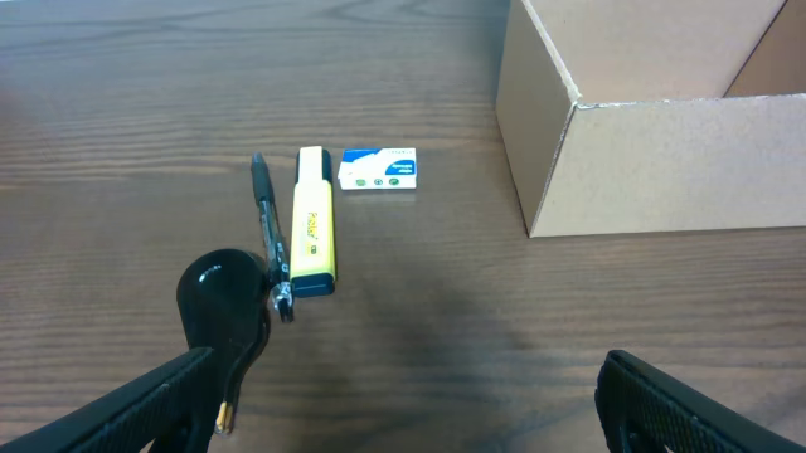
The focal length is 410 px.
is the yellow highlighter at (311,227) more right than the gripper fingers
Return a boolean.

False

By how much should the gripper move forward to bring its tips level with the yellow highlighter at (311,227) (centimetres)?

15.3 centimetres.

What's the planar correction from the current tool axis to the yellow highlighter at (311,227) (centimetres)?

Left 5.7 centimetres, down 3.8 centimetres.

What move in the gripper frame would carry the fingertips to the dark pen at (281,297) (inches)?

Left 2.7 inches, down 2.4 inches, forward 4.5 inches.

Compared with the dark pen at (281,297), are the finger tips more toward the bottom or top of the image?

Bottom.

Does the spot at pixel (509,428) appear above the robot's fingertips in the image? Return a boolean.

False.

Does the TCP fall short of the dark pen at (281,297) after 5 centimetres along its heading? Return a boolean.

True

